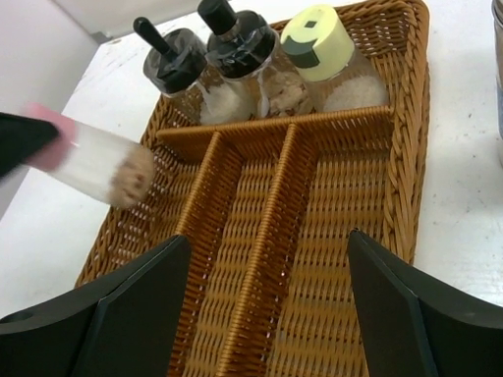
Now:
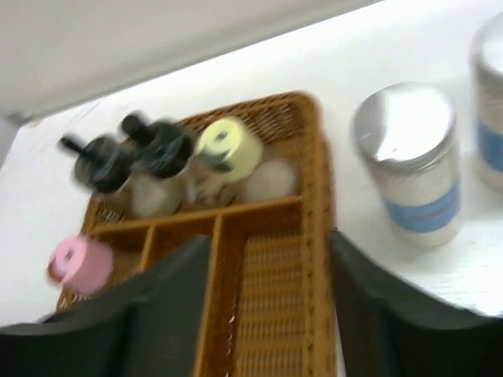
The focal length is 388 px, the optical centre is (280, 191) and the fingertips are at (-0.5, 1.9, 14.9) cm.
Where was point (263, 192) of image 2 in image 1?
[347, 107]
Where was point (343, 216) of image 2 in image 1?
[436, 147]
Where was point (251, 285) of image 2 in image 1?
[317, 209]
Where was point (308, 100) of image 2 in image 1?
[415, 4]
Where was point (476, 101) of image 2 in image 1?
out of view
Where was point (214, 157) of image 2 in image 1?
[299, 45]
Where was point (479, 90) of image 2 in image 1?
out of view
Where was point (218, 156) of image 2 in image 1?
[303, 44]
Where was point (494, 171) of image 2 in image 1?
out of view
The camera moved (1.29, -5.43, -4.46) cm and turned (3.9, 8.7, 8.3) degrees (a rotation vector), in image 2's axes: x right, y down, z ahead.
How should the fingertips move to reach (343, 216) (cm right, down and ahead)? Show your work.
Same point in image 1: (436, 147)
Lens distortion: small
Corrected for the turn = (436, 147) rotated by (-3.9, -8.7, -8.3) degrees = (365, 158)
Parallax in y = 158 − 216 = -58 px
Pixels from centre = 158 − 191 = -33 px
Depth = (focal length × move down − pixels from centre × move ahead) / parallax = (388 × (-5.43) − (-33) × (-4.46)) / (-58) = (-2106.84 − 147.18) / (-58) = -2254.02 / (-58) = 38.9 cm
Right of the camera = (x − centre x) × depth / focal length = (343 − 280) × 38.9 / 388 = 6.3 cm
Down from the camera = (y − centre y) × depth / focal length = (216 − 191) × 38.9 / 388 = 2.5 cm
Offset = (right, down, depth) − fingertips = (6.3, 2.5, 38.9) − (-0.5, 1.9, 14.9) = (6.8, 0.6, 24.0) cm
Between the fingers? no
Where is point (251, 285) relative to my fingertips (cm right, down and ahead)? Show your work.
Same point in image 1: (317, 209)
Lens distortion: small
Corrected for the turn = (317, 209) rotated by (-3.9, -8.7, -8.3) degrees = (262, 234)
Parallax in y = 234 − 285 = -51 px
Pixels from centre = 234 − 191 = 43 px
Depth = (focal length × move down − pixels from centre × move ahead) / parallax = (388 × (-5.43) − 43 × (-4.46)) / (-51) = (-2106.84 − (-191.78)) / (-51) = -1915.06 / (-51) = 37.6 cm
Right of the camera = (x − centre x) × depth / focal length = (251 − 280) × 37.6 / 388 = -2.8 cm
Down from the camera = (y − centre y) × depth / focal length = (285 − 191) × 37.6 / 388 = 9.1 cm
Offset = (right, down, depth) − fingertips = (-2.8, 9.1, 37.6) − (-0.5, 1.9, 14.9) = (-2.3, 7.2, 22.7) cm
Between the fingers? no
